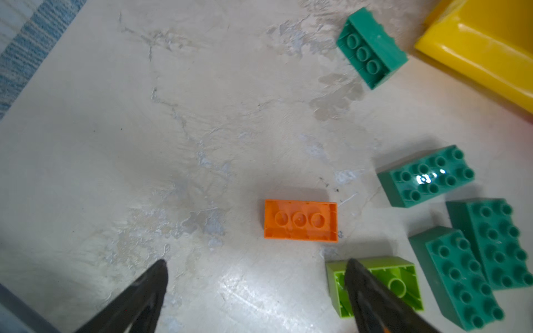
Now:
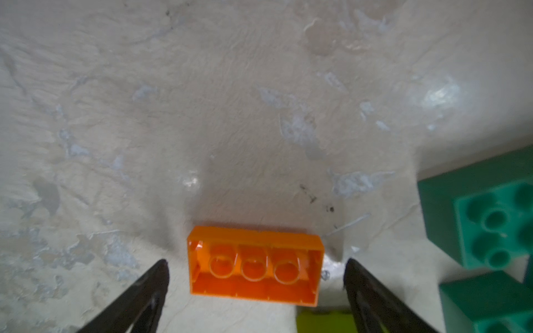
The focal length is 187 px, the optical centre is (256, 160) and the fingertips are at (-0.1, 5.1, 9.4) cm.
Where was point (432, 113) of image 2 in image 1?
[374, 142]
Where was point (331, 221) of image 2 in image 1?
[338, 198]
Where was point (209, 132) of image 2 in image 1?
[273, 152]
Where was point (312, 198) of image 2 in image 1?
[326, 184]
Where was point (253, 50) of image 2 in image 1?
[293, 118]
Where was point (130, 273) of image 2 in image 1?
[218, 239]
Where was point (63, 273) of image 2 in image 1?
[172, 241]
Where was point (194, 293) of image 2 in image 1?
[266, 237]
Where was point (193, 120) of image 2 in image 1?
[266, 146]
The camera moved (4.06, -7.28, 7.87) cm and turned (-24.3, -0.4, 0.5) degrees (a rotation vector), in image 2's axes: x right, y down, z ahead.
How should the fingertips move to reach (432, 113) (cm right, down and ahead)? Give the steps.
Match in image 1: (374, 142)
Lens distortion: small
With the camera's turn undone = (374, 142) rotated by (24.3, 0.4, -0.5) degrees = (393, 51)
Shift in y = 51 - 113 = -62 px
Pixels from centre = 51 - 160 = -109 px
Depth = (focal length * move down - pixels from centre * move ahead) / shift = (187 * (-7.28) - (-109) * 7.87) / (-62) = (-1361.36 - (-857.83)) / (-62) = -503.53 / (-62) = 8.1 cm
Right of the camera ≈ 7.7 cm
Down from the camera ≈ -1.9 cm
From the fingertips = (right, down, depth) - fingertips = (7.7, -1.9, 8.1) - (-0.1, 5.1, 9.4) = (7.8, -7.0, -1.3) cm
Would closing now pinch that exact spot? no
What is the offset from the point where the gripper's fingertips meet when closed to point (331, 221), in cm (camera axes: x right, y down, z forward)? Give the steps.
Match in image 1: (338, 198)
Lens distortion: small
With the camera's turn undone = (338, 198) rotated by (24.3, 0.4, -0.5) degrees = (340, 117)
Shift in y = 117 - 221 = -104 px
Pixels from centre = 117 - 160 = -43 px
Depth = (focal length * move down - pixels from centre * move ahead) / shift = (187 * (-7.28) - (-43) * 7.87) / (-104) = (-1361.36 - (-338.41)) / (-104) = -1022.95 / (-104) = 9.8 cm
Right of the camera ≈ 3.9 cm
Down from the camera ≈ 3.0 cm
From the fingertips = (right, down, depth) - fingertips = (3.9, 3.0, 9.8) - (-0.1, 5.1, 9.4) = (4.0, -2.1, 0.4) cm
Would closing now pinch that exact spot? maybe
